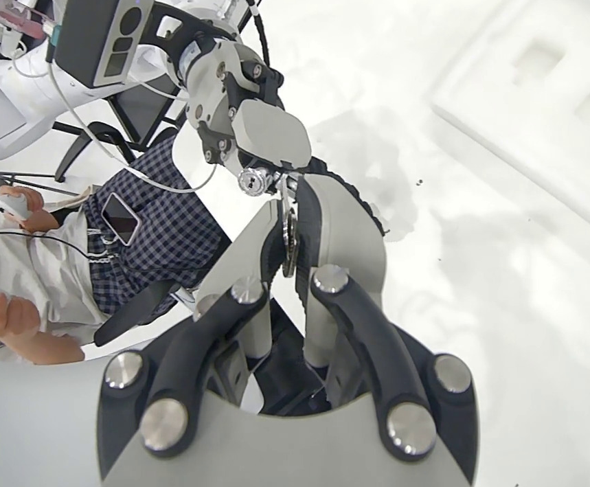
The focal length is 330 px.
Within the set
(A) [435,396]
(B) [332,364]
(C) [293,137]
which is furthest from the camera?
(C) [293,137]

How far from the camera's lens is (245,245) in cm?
10.6

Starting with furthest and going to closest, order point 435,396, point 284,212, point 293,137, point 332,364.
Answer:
point 293,137 → point 284,212 → point 332,364 → point 435,396

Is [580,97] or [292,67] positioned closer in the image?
[580,97]

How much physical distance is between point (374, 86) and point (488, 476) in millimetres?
539

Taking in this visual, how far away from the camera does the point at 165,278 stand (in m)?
0.810

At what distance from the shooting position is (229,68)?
0.222 m

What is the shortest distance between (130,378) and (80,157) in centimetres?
255.4

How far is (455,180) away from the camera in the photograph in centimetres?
41.9

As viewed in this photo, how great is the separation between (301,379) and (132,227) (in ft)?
1.933

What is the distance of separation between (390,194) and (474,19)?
0.869 feet

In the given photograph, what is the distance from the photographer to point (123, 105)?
122.2cm

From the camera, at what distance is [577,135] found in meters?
0.323

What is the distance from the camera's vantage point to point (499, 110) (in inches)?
14.12

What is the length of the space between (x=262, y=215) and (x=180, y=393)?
0.213ft

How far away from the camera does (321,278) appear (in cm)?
8.7

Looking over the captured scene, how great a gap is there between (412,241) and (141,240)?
0.613 metres

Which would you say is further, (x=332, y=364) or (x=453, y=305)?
(x=453, y=305)

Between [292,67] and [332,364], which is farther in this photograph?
[292,67]

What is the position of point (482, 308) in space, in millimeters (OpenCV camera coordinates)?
(231, 81, 410)

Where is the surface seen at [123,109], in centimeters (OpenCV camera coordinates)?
(-67.8, -52.2, 121.9)

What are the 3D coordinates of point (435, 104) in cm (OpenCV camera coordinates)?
(17.6, -17.6, 38.9)

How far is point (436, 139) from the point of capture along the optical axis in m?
0.428
